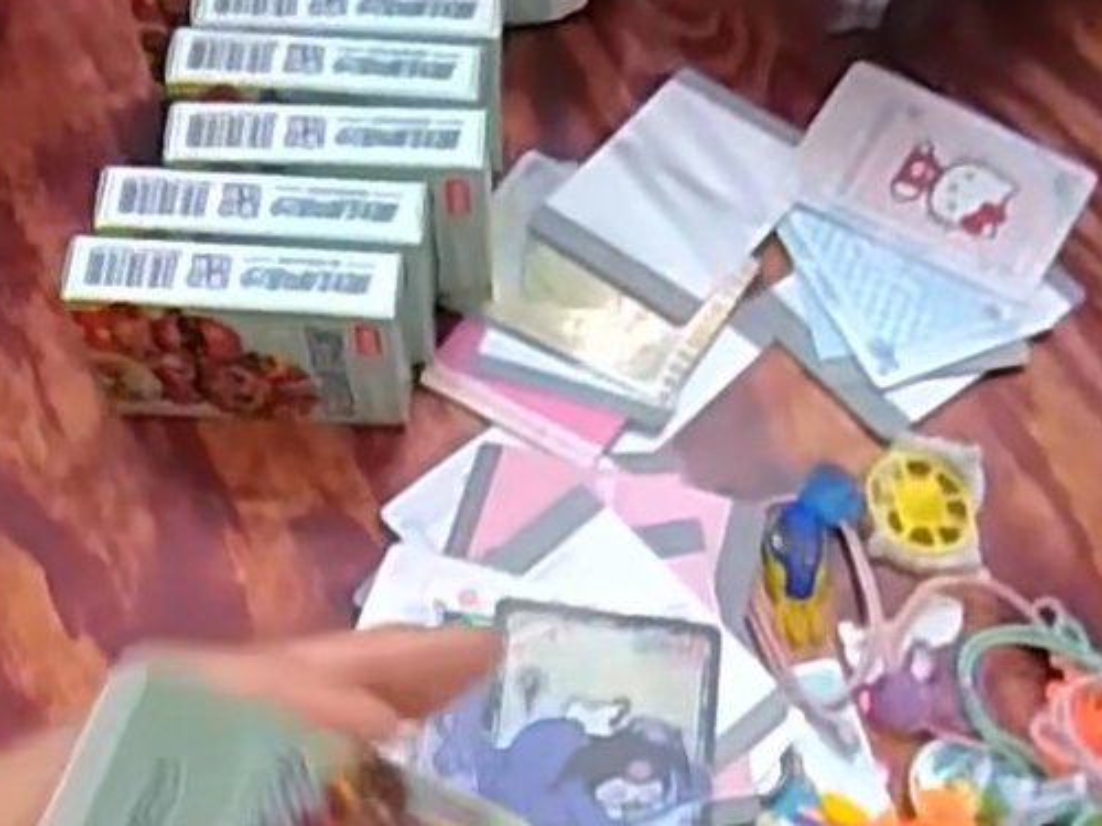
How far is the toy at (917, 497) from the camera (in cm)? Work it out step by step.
Edge pixels: (924, 436), (924, 575)
Actual span ≈ 4.1 cm
Span in pixels = 575 - 436 = 139 px
Focal length ≈ 1450 px
Distance = focal length * actual span / span in pixels = 1450 * 4.1 / 139 = 42.8 cm
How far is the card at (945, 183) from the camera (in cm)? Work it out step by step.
Edge pixels: (811, 123), (1066, 241)
Actual span ≈ 9.2 cm
Span in pixels = sqrt((1066 - 811)^2 + (241 - 123)^2) = 281 px
Distance = focal length * actual span / span in pixels = 1450 * 9.2 / 281 = 47.5 cm
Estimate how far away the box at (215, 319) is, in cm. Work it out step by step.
Edge pixels: (70, 319), (406, 338)
Actual span ≈ 9.8 cm
Span in pixels = sqrt((406 - 70)^2 + (338 - 319)^2) = 337 px
Distance = focal length * actual span / span in pixels = 1450 * 9.8 / 337 = 42.2 cm
